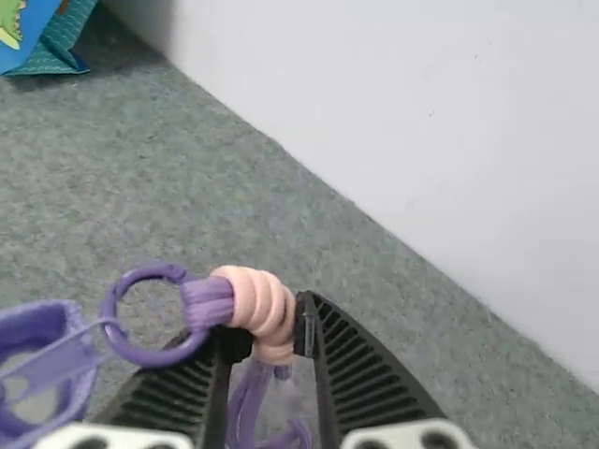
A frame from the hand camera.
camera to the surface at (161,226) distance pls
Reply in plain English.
Close to 13.7 inches.
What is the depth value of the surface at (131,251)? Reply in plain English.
Depth: 12.9 inches.
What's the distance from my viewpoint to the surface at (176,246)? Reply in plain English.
It's about 13.4 inches away.
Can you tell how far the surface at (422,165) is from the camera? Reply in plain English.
Somewhere near 14.4 inches.
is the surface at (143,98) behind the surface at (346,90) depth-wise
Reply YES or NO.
YES
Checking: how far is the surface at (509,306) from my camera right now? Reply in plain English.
Roughly 15.3 inches.
